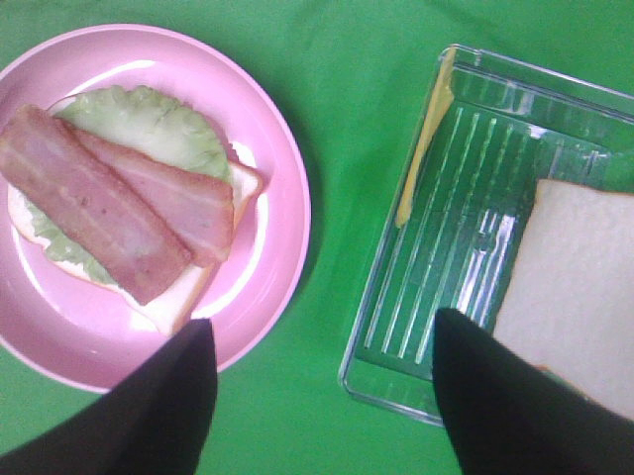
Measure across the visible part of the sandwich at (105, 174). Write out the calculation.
Physical size ≈ 14.6 cm
Edge pixels: (13, 116), (229, 253)
Size in the image = √((229 - 13)² + (253 - 116)²) = 256 px
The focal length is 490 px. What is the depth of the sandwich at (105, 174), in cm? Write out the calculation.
Depth = focal length · physical size / size in the image = 490 · 14.6 / 256 = 27.9 cm
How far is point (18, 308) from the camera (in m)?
0.30
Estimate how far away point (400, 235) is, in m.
0.32
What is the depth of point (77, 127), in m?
0.29
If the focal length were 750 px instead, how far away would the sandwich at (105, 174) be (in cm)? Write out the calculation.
Depth = focal length · physical size / size in the image = 750 · 14.6 / 256 = 42.8 cm
